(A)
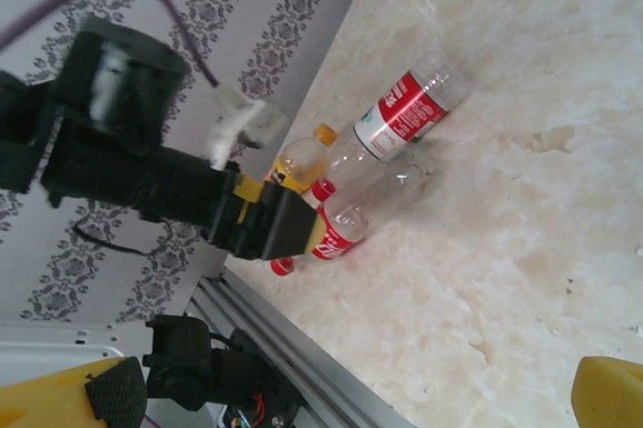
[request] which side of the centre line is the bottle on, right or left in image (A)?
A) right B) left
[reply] A)
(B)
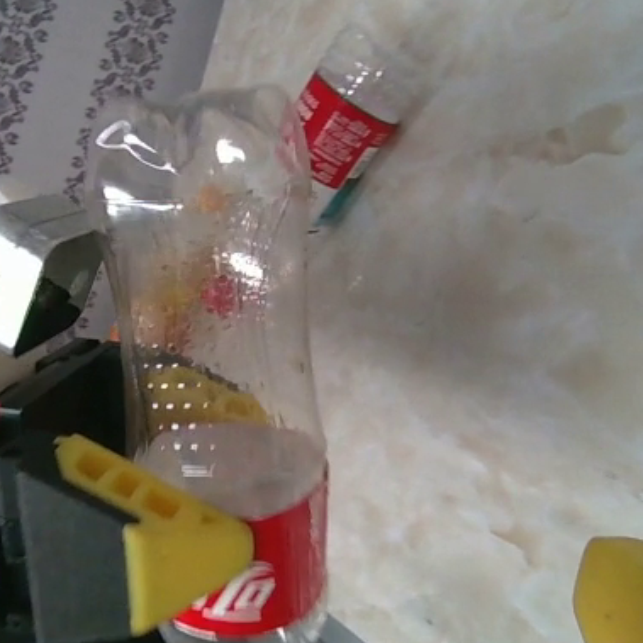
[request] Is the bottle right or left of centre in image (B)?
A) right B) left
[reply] B)
